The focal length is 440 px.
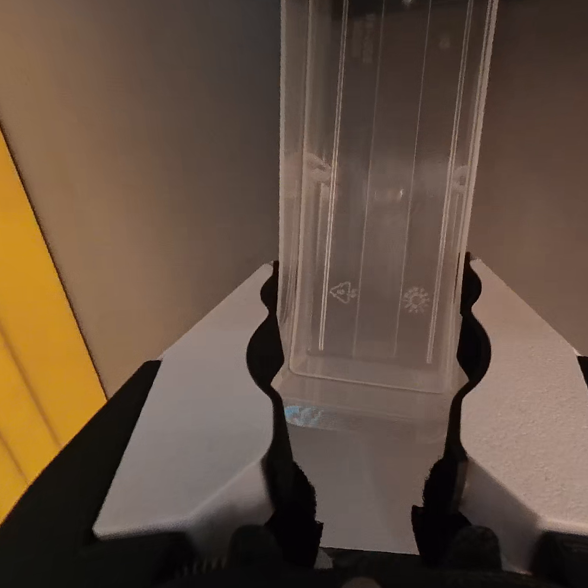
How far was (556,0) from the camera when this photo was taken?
0.168 meters

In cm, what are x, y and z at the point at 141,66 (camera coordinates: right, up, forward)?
(-7.1, 11.3, 23.7)

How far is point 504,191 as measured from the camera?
8.03 inches

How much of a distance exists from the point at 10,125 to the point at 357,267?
0.231m

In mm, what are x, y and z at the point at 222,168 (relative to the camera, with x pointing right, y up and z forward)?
(-34, 67, 246)

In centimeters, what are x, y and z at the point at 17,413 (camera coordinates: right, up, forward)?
(-14.5, -6.5, 27.1)

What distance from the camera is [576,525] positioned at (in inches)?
2.15

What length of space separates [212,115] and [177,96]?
0.065 ft

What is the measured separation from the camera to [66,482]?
0.076 m

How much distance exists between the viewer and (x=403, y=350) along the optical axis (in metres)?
0.144

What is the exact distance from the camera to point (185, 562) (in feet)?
0.218

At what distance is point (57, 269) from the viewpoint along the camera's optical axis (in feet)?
1.009

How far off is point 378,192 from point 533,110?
0.112 metres

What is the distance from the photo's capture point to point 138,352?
317 millimetres

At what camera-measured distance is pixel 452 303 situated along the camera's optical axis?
127 millimetres
